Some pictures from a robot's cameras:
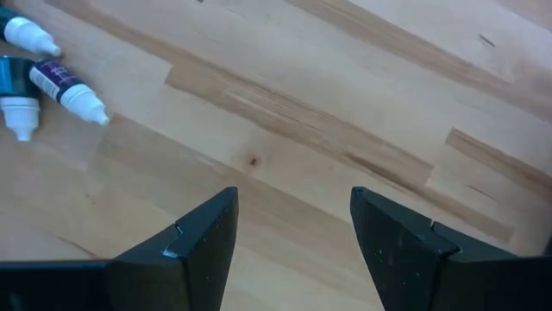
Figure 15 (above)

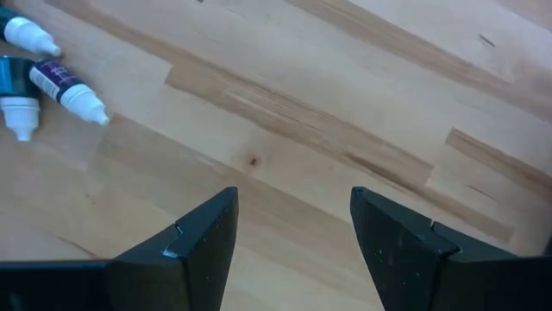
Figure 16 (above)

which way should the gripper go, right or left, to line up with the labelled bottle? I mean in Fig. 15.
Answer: left
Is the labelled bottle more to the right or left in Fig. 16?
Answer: left
